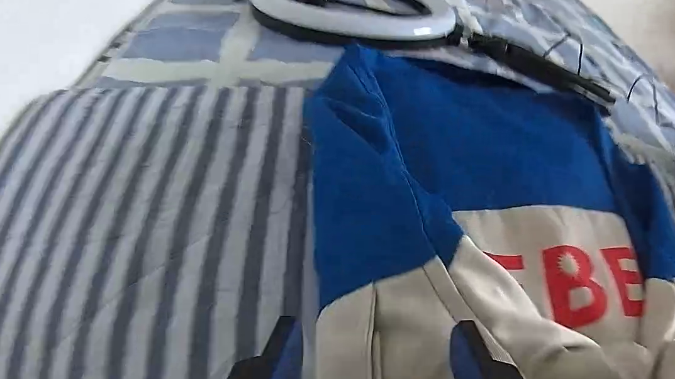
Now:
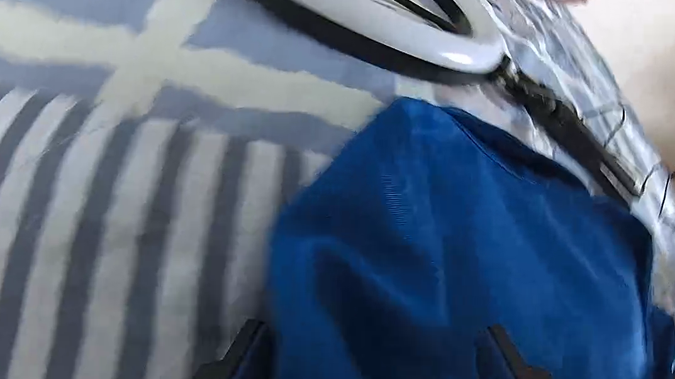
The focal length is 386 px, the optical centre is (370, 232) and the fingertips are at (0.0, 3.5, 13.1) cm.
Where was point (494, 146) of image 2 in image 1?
[438, 70]
